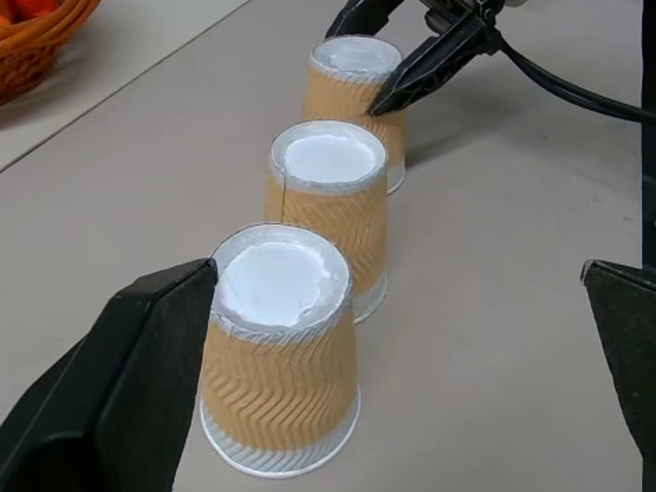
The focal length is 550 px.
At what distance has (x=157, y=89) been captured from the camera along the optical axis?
1.377 ft

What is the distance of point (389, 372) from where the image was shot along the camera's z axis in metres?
0.252

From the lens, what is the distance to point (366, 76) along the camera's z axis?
28.9 cm

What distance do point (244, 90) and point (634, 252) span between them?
0.295 meters

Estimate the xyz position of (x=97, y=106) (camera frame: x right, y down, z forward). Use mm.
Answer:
(-167, -102, 402)

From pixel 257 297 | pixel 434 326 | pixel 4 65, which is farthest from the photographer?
pixel 4 65

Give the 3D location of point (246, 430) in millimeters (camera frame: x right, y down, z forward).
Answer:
(-30, 68, 204)

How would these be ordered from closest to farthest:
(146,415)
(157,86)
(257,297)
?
1. (146,415)
2. (257,297)
3. (157,86)

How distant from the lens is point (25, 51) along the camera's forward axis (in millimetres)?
353

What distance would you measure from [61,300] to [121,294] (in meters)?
0.221

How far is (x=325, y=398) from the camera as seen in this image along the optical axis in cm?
19.9

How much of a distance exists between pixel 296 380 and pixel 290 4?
0.459 meters

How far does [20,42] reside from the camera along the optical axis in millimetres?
335

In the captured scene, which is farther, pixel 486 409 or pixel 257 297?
pixel 486 409

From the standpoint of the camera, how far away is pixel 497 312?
27.8cm

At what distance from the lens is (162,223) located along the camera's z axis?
317mm

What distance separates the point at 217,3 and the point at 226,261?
16.90 inches

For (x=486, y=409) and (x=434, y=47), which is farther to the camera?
(x=434, y=47)

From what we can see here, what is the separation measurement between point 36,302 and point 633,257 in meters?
0.322

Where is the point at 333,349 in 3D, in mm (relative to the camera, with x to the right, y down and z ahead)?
(2, 36, 189)

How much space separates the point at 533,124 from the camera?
40.6cm

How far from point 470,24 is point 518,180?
113 millimetres

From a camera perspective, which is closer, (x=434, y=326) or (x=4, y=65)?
(x=434, y=326)
